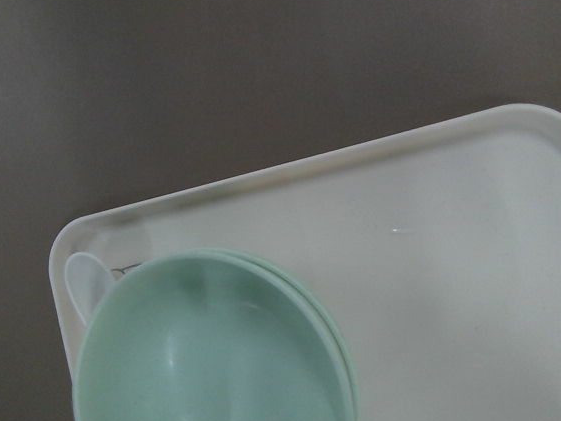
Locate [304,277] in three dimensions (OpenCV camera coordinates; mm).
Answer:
(13, 37, 257)

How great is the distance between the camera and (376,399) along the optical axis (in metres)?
0.25

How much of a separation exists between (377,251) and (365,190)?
3.3 cm

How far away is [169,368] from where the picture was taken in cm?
24.2

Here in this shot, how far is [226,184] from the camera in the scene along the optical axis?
0.860 ft

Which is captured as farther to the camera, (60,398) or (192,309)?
(60,398)

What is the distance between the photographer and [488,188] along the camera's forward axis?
231mm

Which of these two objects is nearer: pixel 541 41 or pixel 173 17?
pixel 541 41

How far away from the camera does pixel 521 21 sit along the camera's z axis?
22.5 cm

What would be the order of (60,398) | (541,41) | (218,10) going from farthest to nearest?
(60,398) → (218,10) → (541,41)

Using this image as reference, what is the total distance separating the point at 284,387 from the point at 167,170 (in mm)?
140

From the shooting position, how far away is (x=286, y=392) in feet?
0.78

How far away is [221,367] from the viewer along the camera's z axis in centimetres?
24.5

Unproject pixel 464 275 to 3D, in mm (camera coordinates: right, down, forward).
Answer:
(92, 33, 235)

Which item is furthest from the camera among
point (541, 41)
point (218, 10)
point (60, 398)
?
point (60, 398)

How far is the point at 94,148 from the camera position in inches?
11.44

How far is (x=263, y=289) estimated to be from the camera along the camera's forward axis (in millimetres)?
234

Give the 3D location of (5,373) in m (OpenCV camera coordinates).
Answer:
(-0.192, 0.114, 0.317)

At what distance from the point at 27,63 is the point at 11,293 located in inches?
6.16

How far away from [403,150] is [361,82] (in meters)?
0.04

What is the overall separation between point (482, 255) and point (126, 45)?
0.24 m

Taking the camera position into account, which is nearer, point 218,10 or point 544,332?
point 544,332

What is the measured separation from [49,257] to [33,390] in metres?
0.09
